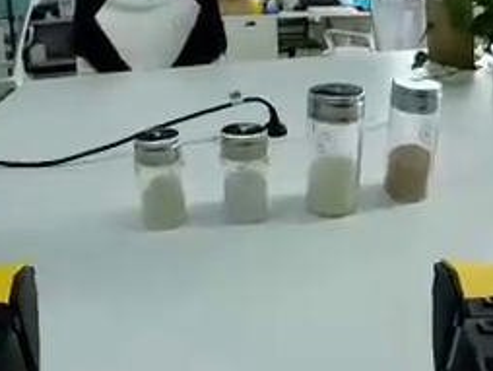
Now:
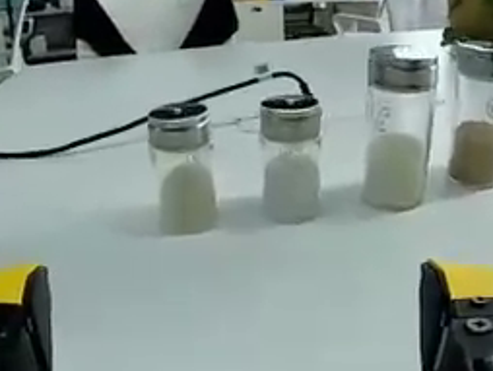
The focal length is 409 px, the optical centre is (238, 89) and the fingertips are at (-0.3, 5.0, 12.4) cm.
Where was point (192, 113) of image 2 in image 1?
[168, 136]
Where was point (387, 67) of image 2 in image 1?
[321, 103]
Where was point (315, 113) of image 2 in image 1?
[261, 140]
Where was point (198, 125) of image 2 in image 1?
[172, 146]
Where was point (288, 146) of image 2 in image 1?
[241, 164]
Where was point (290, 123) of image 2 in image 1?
[240, 147]
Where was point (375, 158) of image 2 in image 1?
[315, 175]
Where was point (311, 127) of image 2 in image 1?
[257, 150]
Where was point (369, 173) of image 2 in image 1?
[310, 187]
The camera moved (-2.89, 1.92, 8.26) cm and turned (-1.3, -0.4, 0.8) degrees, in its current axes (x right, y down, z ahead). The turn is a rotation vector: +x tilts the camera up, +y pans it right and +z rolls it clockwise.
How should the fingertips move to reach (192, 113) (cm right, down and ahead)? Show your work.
In image 1: (168, 136)
Lens distortion: too large to triangulate
Depth ≈ 28.2 cm
Right of the camera = (x − centre x) × depth ÷ focal length = (192 − 238) × 28.2 ÷ 409 = -3.2 cm
Down from the camera = (y − centre y) × depth ÷ focal length = (113 − 89) × 28.2 ÷ 409 = 1.7 cm
Offset = (right, down, depth) − fingertips = (-3.2, 1.7, 28.2) − (-0.3, 5.0, 12.4) = (-2.9, -3.3, 15.8) cm
Would the fingertips close on that exact spot? no
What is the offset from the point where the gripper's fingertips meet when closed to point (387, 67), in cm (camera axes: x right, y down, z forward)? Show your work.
In image 1: (321, 103)
Lens distortion: too large to triangulate
Depth ≈ 27.5 cm
Right of the camera ≈ 10.5 cm
Down from the camera ≈ -1.6 cm
Offset = (right, down, depth) − fingertips = (10.5, -1.6, 27.5) − (-0.3, 5.0, 12.4) = (10.8, -6.6, 15.1) cm
Would the fingertips close on that exact spot? no
